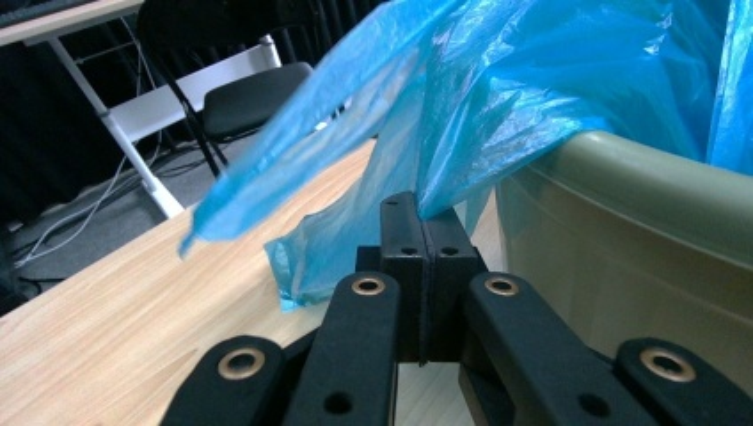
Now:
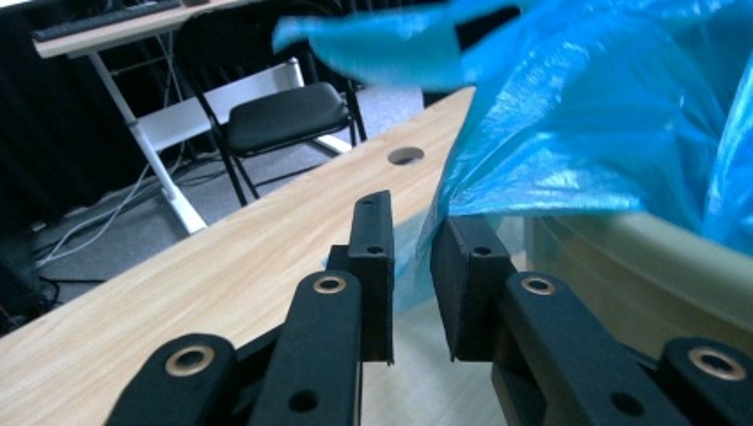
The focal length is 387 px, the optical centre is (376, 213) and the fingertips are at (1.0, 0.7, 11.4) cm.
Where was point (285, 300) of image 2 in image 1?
[257, 285]
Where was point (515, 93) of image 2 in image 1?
[469, 30]
